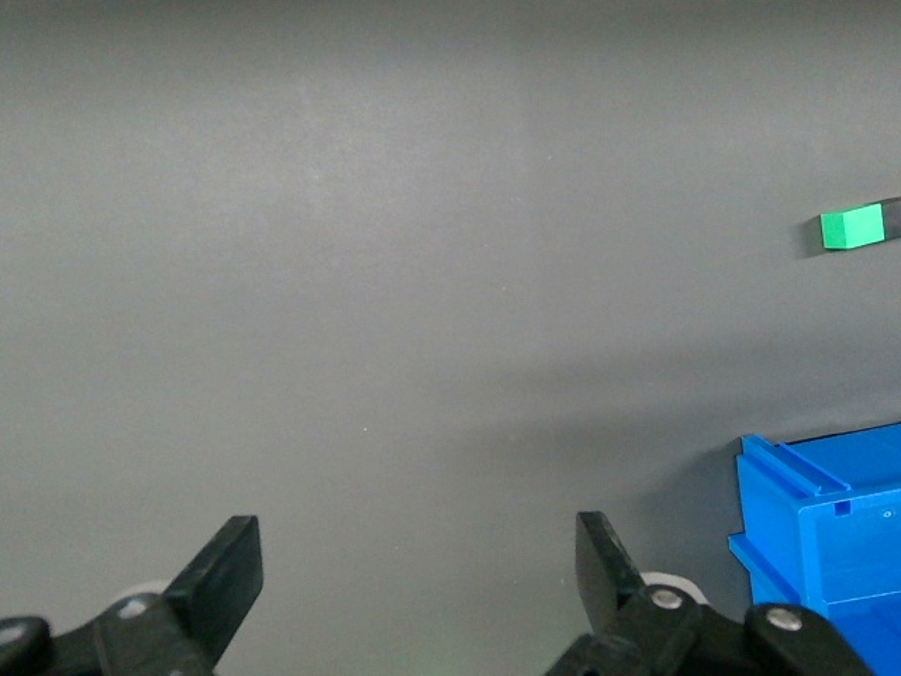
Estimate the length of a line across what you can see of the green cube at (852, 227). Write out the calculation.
Real size ≈ 3.7 cm
Edges: (849, 210), (856, 247)
Apparent size = √((856 - 849)² + (247 - 210)²) = 38 px
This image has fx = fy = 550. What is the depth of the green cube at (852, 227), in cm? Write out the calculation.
Distance from the camera = focal length · real size / apparent size = 550 · 3.7 / 38 = 53.6 cm
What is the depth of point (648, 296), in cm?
56.2
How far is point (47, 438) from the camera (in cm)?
59.9
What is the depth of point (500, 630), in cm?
63.5
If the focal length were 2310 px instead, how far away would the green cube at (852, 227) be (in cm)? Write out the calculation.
Distance from the camera = focal length · real size / apparent size = 2310 · 3.7 / 38 = 224.9 cm
